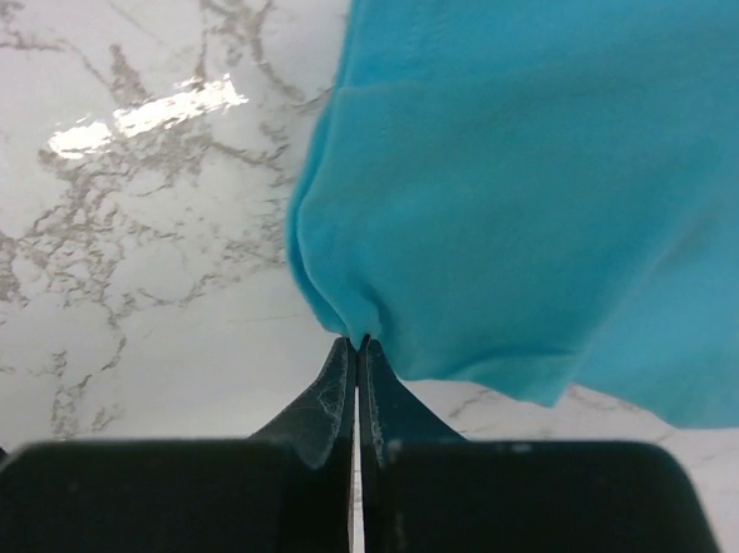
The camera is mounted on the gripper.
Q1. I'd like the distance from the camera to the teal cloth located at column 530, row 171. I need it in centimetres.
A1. 13.9

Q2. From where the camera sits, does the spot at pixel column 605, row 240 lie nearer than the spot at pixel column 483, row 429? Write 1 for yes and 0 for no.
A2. 1

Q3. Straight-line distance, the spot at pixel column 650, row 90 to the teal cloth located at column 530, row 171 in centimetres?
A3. 3.6

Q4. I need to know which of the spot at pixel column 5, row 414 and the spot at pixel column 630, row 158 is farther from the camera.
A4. spot at pixel column 5, row 414

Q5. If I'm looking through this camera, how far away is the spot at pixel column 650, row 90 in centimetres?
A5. 12.9

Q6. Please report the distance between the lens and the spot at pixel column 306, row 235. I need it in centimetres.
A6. 14.2

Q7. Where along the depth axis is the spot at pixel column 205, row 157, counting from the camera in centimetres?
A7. 13.0

